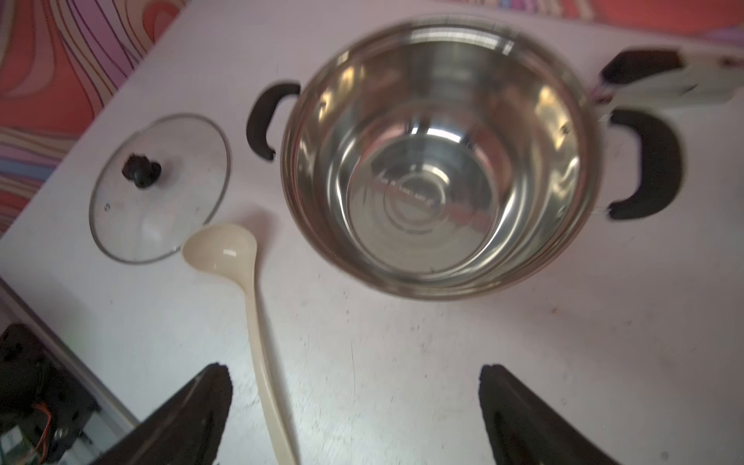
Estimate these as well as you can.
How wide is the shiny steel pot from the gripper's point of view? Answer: about 25 cm
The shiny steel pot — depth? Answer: about 34 cm
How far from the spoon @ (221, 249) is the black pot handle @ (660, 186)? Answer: about 44 cm
